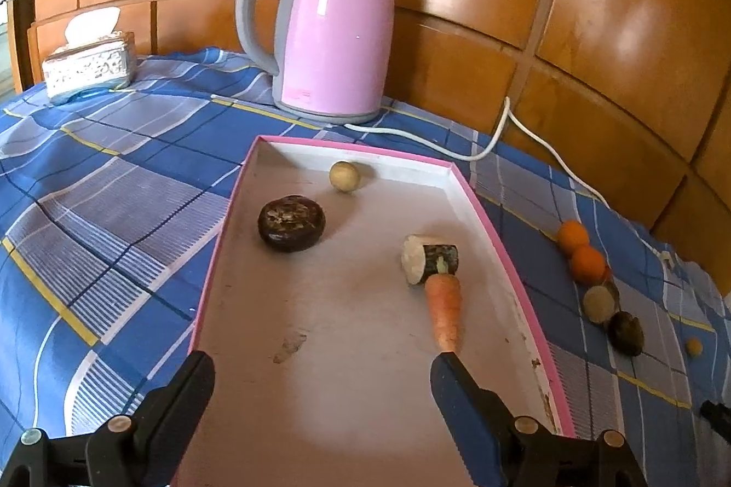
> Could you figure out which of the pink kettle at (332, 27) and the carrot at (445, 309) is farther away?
pink kettle
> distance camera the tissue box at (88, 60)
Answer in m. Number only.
0.398
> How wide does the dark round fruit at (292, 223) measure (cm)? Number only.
4.5
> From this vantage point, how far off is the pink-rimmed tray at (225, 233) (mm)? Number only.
196
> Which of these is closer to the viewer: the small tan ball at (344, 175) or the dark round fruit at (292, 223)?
dark round fruit
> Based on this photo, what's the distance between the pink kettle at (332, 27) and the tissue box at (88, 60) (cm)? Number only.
43.4
